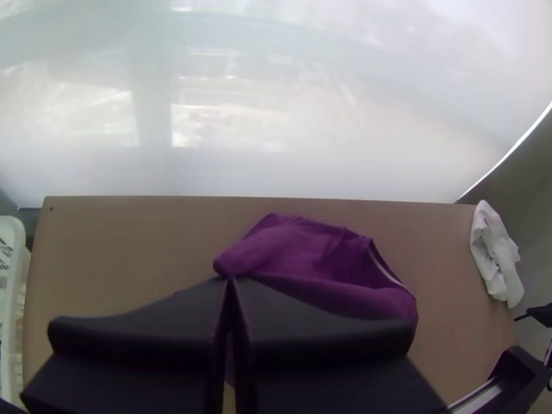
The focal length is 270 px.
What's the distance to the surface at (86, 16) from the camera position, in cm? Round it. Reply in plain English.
From the viewpoint of this photo, the surface at (86, 16) is 27 cm away.
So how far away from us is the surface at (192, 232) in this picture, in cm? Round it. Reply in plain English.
The z-distance from the camera to the surface at (192, 232) is 40 cm.
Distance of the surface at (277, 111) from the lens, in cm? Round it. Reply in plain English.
The distance from the camera to the surface at (277, 111) is 59 cm.
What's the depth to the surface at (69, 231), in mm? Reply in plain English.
The distance from the camera to the surface at (69, 231) is 331 mm.
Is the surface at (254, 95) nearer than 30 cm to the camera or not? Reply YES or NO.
NO
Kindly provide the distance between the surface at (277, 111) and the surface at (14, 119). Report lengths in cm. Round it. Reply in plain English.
The direct distance between the surface at (277, 111) and the surface at (14, 119) works out to 67 cm.
